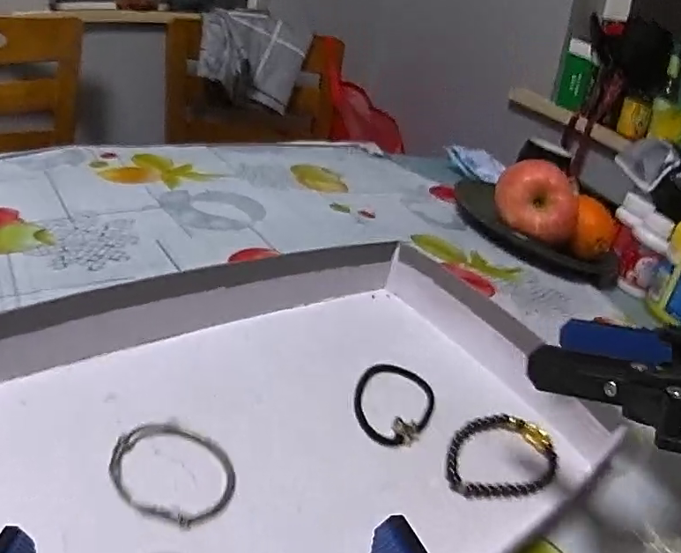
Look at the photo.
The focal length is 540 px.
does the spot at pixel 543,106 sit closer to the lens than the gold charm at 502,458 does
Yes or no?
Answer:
no
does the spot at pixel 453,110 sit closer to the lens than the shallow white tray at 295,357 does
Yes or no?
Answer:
no
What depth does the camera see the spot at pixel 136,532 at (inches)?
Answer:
6.5 inches
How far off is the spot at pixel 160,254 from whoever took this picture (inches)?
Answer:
14.2 inches
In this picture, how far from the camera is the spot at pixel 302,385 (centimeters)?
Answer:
26.6 centimeters
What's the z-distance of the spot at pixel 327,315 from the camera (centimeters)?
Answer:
32.8 centimeters
